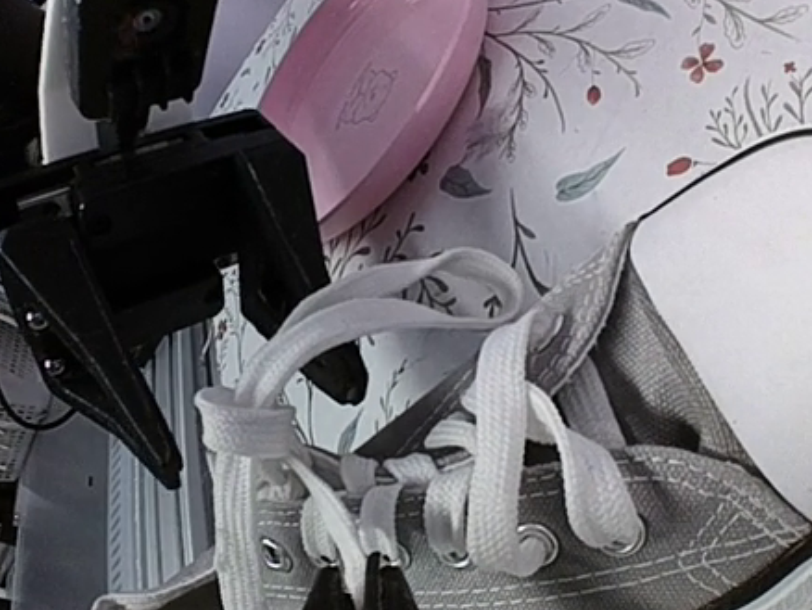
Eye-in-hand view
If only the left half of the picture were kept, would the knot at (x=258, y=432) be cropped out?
no
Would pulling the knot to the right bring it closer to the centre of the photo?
yes
